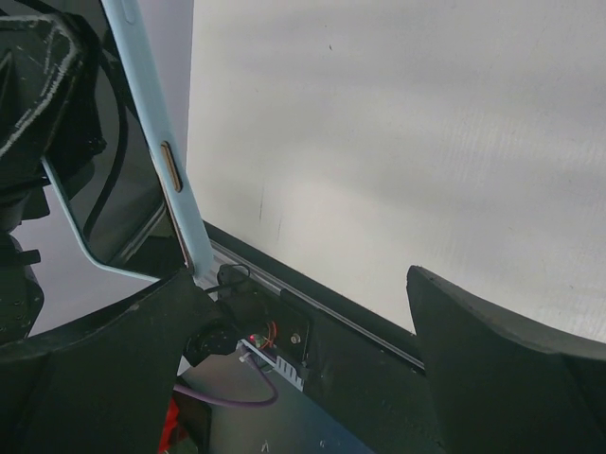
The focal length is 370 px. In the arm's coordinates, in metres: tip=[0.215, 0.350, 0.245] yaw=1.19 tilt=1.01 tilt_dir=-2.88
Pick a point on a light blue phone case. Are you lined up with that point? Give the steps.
Light blue phone case: pixel (137, 61)
Spot straight below the gripper: (489, 224)
Offset right in the picture ≈ -0.023 m
Offset up in the picture ≈ 0.077 m
Picture right, in the arm's axes = (cos(yaw), sin(yaw)) = (cos(1.19), sin(1.19)) = (0.372, 0.928)
Picture up, in the arm's axes = (-sin(yaw), cos(yaw)) = (-0.928, 0.372)
Move = offset right · picture right + offset up · picture up = -0.023 · (0.372, 0.928) + 0.077 · (-0.928, 0.372) = (-0.080, 0.007) m
New position = tip + move = (0.215, 0.350) + (-0.080, 0.007) = (0.135, 0.357) m
Length of the move = √((-0.080)² + 0.007²) = 0.080 m
Lined up (within 0.02 m)? 0.080 ≥ 0.02, so no
